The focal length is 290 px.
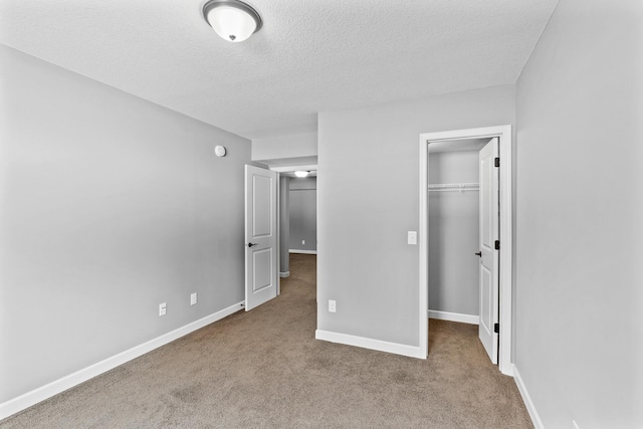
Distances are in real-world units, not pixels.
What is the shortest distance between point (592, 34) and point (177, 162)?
3.35m

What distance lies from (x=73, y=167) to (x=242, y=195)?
2.07 m

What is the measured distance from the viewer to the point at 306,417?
190 cm

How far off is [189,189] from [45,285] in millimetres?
1534

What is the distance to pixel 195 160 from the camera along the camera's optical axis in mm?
3385

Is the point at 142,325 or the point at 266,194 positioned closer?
the point at 142,325

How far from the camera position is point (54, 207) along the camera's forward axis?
2.14 meters

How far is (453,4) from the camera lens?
1506 mm

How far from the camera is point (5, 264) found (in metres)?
1.91

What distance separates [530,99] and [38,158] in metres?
3.51

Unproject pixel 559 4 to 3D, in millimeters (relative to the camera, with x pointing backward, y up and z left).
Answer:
(-1478, 1082, -1225)

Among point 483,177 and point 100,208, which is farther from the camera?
point 483,177

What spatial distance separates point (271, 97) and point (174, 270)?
2.10 m

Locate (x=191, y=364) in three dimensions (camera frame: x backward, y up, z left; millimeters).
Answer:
(-2586, -1350, 1173)

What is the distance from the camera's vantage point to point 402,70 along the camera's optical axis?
2223 millimetres

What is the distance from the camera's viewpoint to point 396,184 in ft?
9.10

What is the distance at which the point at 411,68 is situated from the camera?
7.18ft

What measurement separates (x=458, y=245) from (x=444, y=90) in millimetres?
1975

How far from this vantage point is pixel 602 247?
3.52 feet

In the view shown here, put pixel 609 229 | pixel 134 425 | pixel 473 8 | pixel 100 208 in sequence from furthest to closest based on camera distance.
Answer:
pixel 100 208
pixel 134 425
pixel 473 8
pixel 609 229

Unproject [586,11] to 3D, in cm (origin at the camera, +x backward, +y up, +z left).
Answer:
(-120, 85, -111)

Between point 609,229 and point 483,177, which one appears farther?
point 483,177

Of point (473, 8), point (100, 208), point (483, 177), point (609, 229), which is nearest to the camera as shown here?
point (609, 229)
